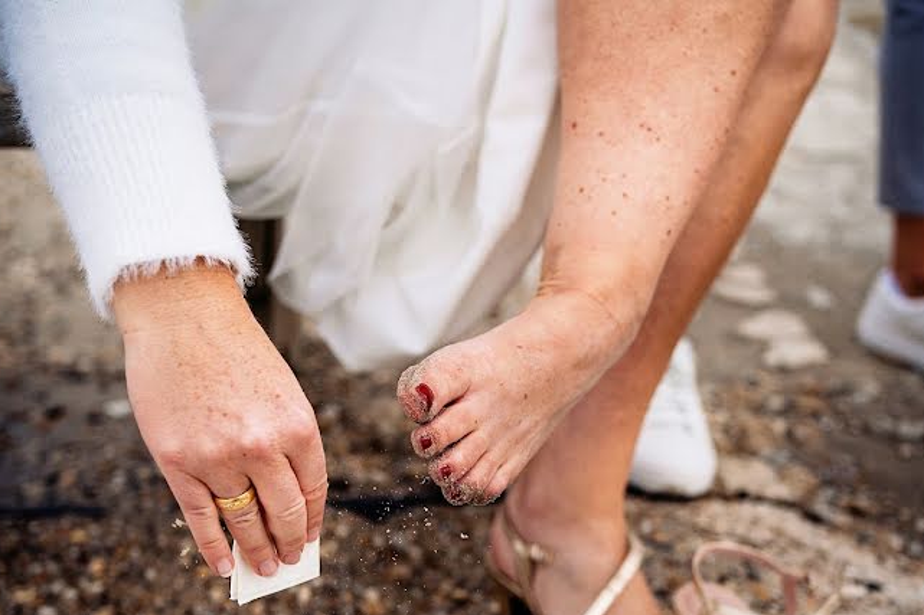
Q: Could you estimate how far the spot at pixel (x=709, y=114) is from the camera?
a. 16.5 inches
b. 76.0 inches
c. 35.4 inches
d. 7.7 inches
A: c. 35.4 inches
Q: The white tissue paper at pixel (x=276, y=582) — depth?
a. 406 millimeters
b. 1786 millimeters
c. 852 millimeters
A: c. 852 millimeters
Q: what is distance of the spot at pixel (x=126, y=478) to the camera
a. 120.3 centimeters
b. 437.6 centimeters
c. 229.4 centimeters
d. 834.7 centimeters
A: a. 120.3 centimeters
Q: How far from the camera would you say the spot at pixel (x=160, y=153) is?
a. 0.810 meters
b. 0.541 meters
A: a. 0.810 meters
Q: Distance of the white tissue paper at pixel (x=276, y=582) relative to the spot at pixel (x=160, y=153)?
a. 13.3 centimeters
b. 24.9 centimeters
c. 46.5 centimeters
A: b. 24.9 centimeters
